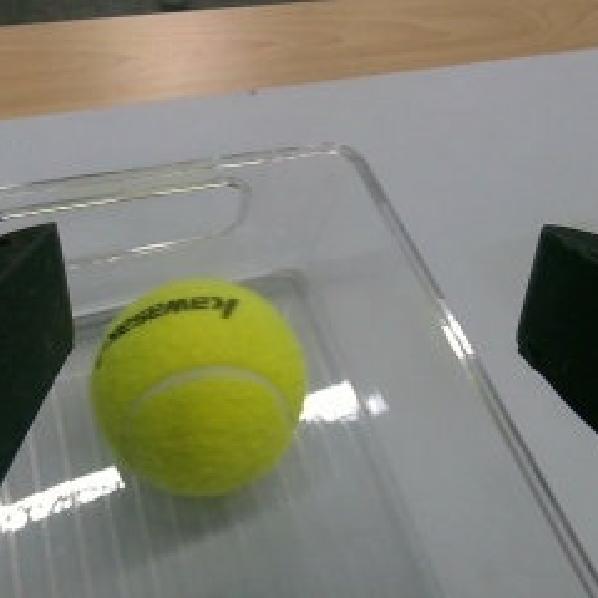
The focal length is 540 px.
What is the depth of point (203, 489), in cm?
15.8
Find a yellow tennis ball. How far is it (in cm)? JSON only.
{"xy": [195, 384], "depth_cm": 14.4}
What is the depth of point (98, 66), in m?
0.32
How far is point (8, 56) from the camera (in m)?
0.31
